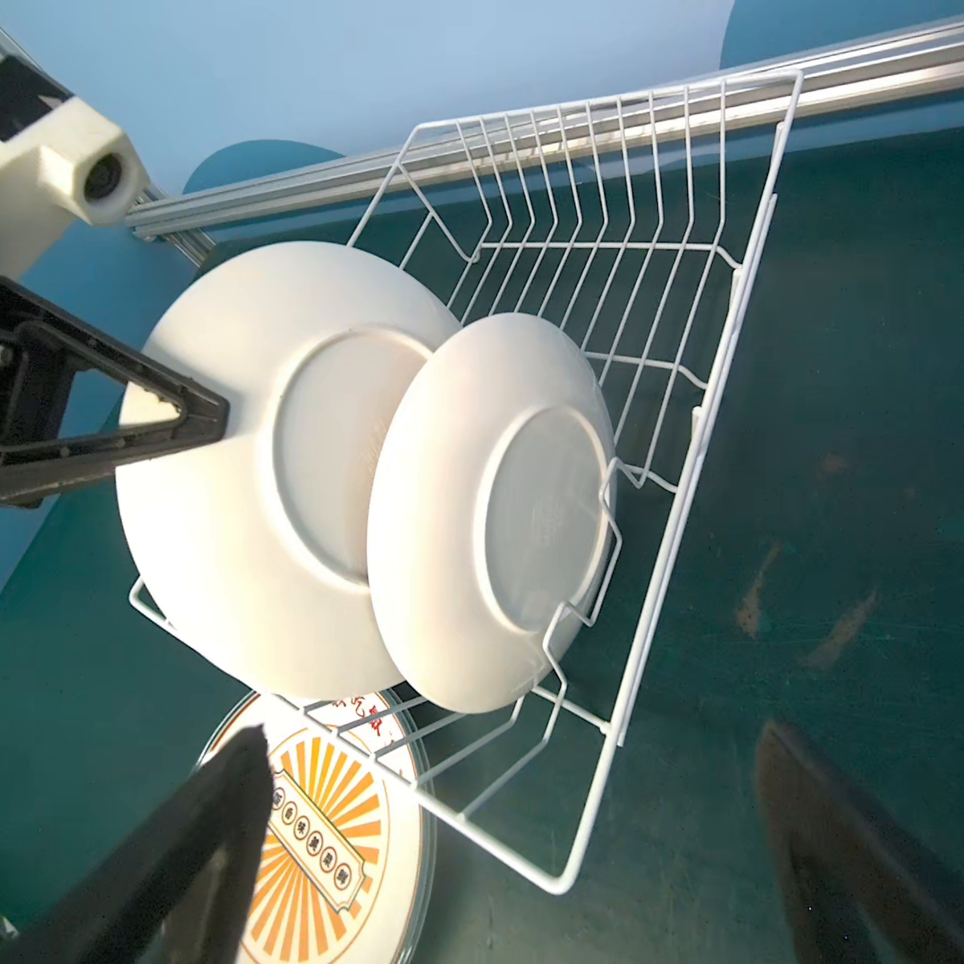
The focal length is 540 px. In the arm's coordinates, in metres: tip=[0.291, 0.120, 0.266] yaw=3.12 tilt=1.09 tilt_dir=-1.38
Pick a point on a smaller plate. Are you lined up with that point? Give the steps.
Smaller plate: pixel (478, 516)
Spot straight below the gripper: (673, 790)
Error right in the picture ≈ -0.040 m
Error up in the picture ≈ 0.084 m
Picture right, in the arm's axes = (cos(yaw), sin(yaw)) = (cos(3.12), sin(3.12)) = (-1.000, 0.022)
Picture up, in the arm's axes = (-sin(yaw), cos(yaw)) = (-0.022, -1.000)
Move = error right × picture right + error up × picture up = -0.040 × (-1.000, 0.022) + 0.084 × (-0.022, -1.000) = (0.038, -0.085) m
New position = tip + move = (0.291, 0.120) + (0.038, -0.085) = (0.329, 0.035) m
Distance to move = √(0.038² + (-0.085)²) = 0.093 m
Lined up (within 0.02 m)? 0.093 ≥ 0.02, so no
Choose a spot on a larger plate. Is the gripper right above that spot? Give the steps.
Larger plate: pixel (243, 467)
Spot straight below the gripper: (673, 790)
Error right in the picture ≈ -0.117 m
Error up in the picture ≈ 0.096 m
Picture right, in the arm's axes = (cos(yaw), sin(yaw)) = (cos(3.12), sin(3.12)) = (-1.000, 0.022)
Picture up, in the arm's axes = (-sin(yaw), cos(yaw)) = (-0.022, -1.000)
Move = error right × picture right + error up × picture up = -0.117 × (-1.000, 0.022) + 0.096 × (-0.022, -1.000) = (0.115, -0.099) m
New position = tip + move = (0.291, 0.120) + (0.115, -0.099) = (0.406, 0.021) m
Distance to move = √(0.115² + (-0.099)²) = 0.152 m
Lined up (within 0.02 m)? 0.152 ≥ 0.02, so no
